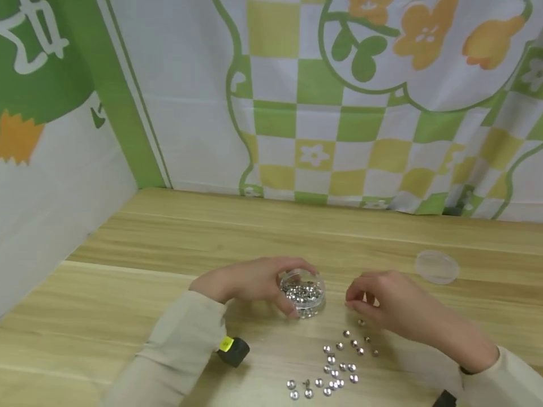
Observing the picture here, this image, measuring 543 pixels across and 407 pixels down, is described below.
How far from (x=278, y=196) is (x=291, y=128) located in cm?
19.1

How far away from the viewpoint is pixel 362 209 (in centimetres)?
59.9

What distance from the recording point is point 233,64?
1.416 feet

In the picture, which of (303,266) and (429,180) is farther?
(429,180)

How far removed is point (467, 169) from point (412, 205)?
13.9 centimetres

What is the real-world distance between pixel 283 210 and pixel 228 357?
0.332 m

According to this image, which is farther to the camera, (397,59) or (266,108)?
(266,108)

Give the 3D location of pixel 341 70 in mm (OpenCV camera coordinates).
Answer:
(105, -222, 406)

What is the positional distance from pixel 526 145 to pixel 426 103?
0.200 metres

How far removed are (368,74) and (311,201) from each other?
30.4 centimetres

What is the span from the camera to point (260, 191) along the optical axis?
0.623m

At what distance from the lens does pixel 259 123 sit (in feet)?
1.601

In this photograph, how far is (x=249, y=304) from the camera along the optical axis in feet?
1.402

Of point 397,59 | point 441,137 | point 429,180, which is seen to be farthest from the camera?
point 429,180

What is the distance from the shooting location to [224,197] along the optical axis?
64.2 centimetres

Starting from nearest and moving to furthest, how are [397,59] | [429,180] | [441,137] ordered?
[397,59]
[441,137]
[429,180]

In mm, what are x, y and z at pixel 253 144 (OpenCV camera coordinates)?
(-32, -123, 525)

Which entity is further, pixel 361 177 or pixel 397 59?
pixel 361 177

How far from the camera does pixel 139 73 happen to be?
26.00 inches

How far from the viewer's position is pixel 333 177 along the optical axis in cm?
55.5

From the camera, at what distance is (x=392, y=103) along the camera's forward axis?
431 millimetres

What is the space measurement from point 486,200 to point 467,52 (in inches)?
12.69

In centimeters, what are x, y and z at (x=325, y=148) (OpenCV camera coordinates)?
(10.0, -11.1, 50.0)
